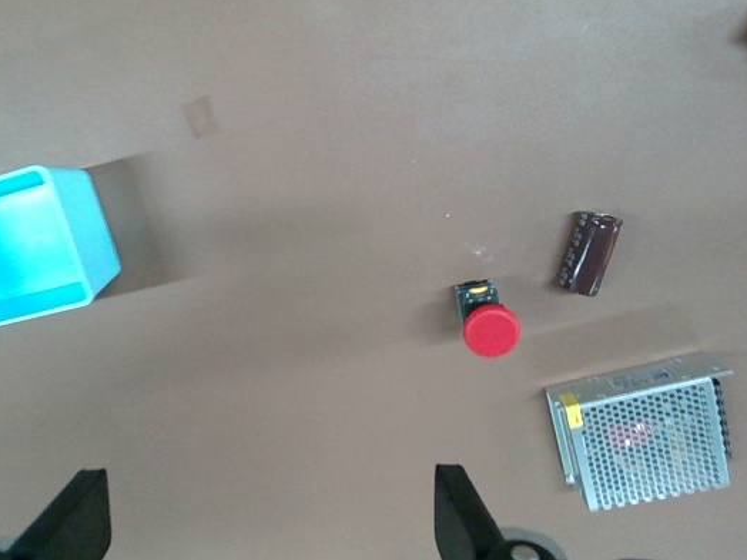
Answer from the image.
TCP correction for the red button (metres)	right by 0.136, then up by 0.003
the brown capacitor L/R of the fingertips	right
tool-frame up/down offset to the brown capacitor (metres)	up by 0.071
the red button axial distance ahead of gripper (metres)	0.220
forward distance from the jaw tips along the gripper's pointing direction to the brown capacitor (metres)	0.251
